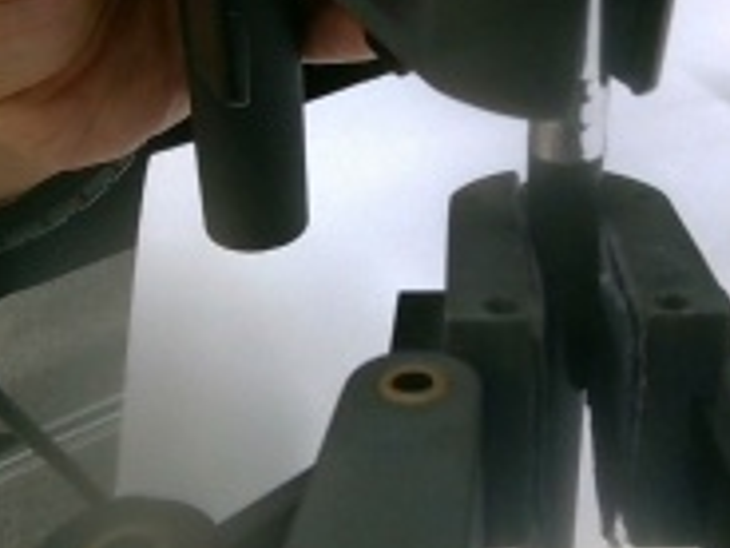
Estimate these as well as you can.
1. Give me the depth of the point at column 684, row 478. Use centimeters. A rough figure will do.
Its depth is about 8 cm.
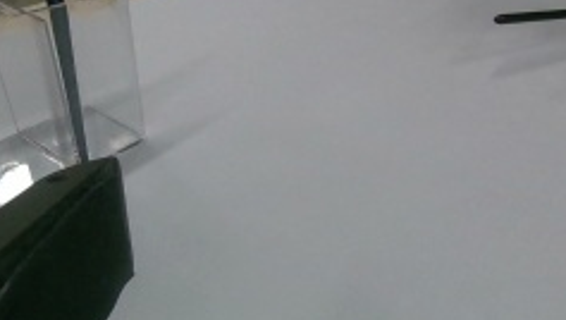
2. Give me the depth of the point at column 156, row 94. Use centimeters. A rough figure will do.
Its depth is about 34 cm.
